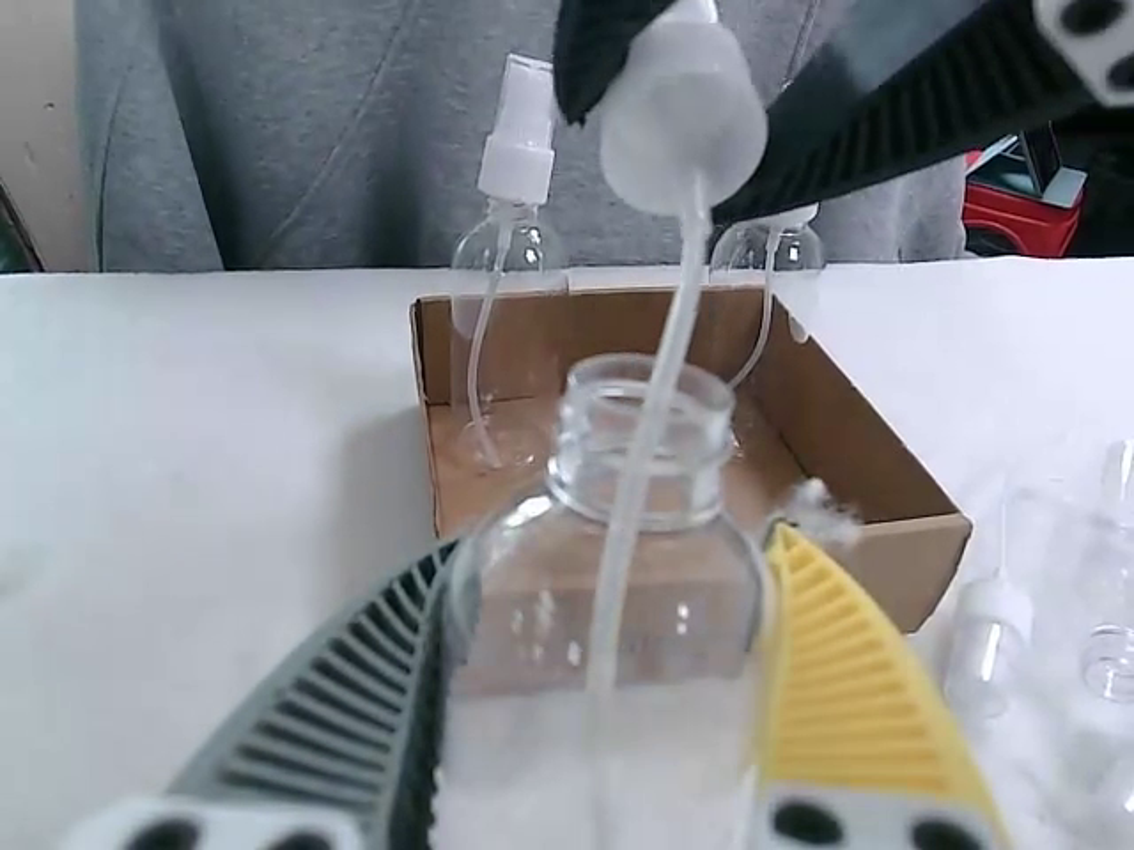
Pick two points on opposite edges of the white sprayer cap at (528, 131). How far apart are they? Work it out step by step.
Real size ≈ 1.9 cm
Opposite edges: (495, 125), (551, 135)
Size in pixels = √((551 - 495)² + (135 - 125)²) = 57 px
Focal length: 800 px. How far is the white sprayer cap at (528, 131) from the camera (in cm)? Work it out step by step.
Distance = focal length · real size / size in pixels = 800 · 1.9 / 57 = 26.7 cm
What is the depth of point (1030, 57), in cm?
10.2
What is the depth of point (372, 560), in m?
0.318
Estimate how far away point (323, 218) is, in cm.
49.9
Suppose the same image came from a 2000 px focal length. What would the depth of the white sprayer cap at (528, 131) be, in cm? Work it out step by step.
Distance = focal length · real size / size in pixels = 2000 · 1.9 / 57 = 66.7 cm
